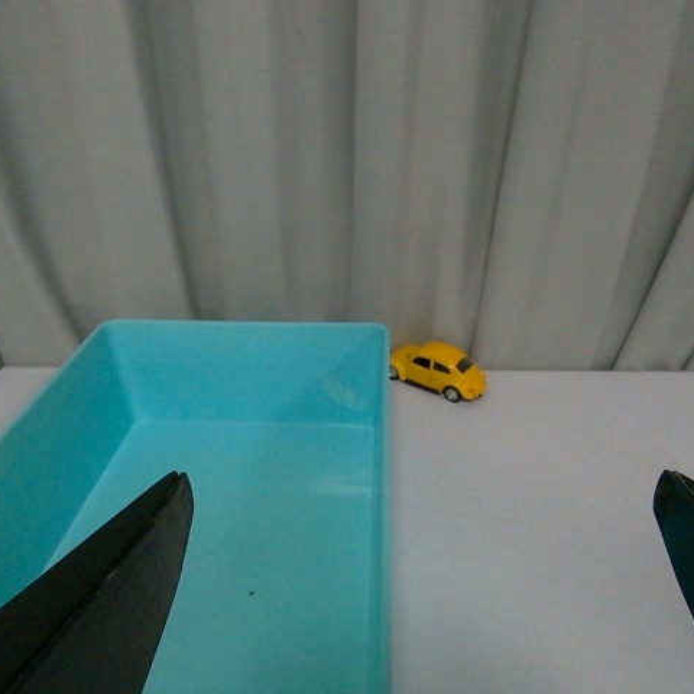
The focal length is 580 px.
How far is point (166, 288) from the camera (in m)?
0.55
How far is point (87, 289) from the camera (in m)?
0.57
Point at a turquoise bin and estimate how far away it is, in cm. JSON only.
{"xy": [265, 487], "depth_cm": 45.8}
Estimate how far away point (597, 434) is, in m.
0.52
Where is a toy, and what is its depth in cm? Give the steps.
Location: (438, 367)
Endpoints: (431, 389), (448, 345)
Size in the image = √((448 − 431)² + (389 − 345)²) = 47 px
True size ≈ 4.7 cm
Depth = focal length × true size / size in the image = 580 × 4.7 / 47 = 58.0 cm
